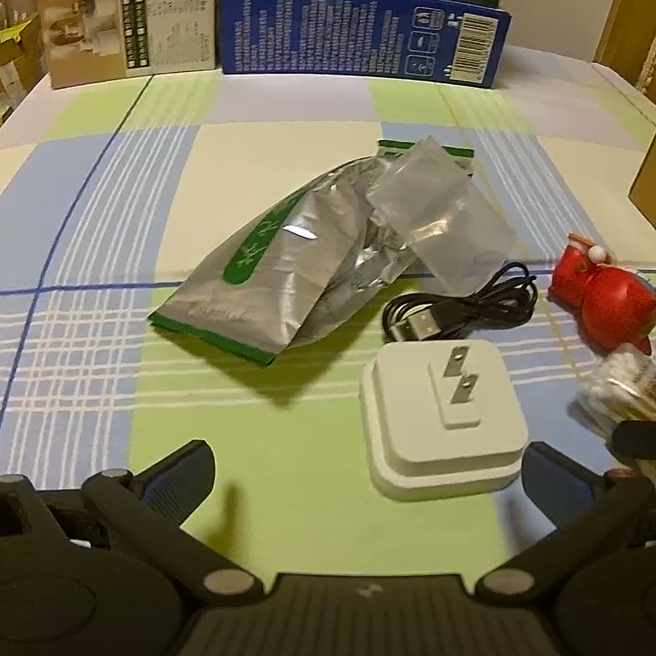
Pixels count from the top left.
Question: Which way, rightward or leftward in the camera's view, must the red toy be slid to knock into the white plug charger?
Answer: leftward

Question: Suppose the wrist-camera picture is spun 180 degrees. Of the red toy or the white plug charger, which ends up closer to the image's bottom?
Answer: the red toy

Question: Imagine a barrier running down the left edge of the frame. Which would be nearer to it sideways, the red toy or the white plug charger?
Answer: the white plug charger

